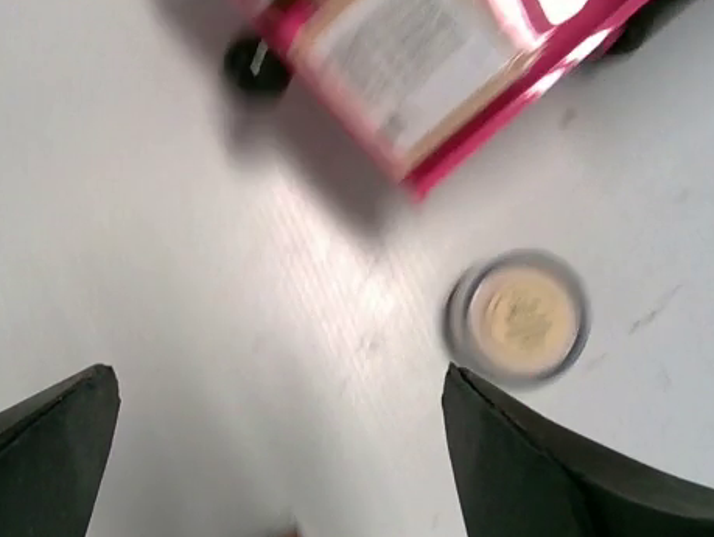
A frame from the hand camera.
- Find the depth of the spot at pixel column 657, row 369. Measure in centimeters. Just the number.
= 32.5
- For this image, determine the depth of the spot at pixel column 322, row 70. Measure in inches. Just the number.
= 9.6
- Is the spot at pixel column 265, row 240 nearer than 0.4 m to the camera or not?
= Yes
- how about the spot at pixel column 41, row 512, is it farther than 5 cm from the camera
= Yes
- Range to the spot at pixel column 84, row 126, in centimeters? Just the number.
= 29.6
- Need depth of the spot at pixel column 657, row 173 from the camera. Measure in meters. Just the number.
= 0.334
